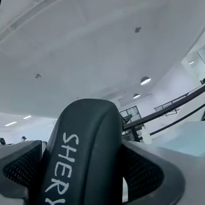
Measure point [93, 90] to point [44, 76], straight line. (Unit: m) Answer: approximately 3.465 m
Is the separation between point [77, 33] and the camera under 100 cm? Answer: nope
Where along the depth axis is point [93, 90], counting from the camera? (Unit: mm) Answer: approximately 6693 mm
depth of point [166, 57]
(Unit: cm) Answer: approximately 431.2 cm
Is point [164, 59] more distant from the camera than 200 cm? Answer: yep
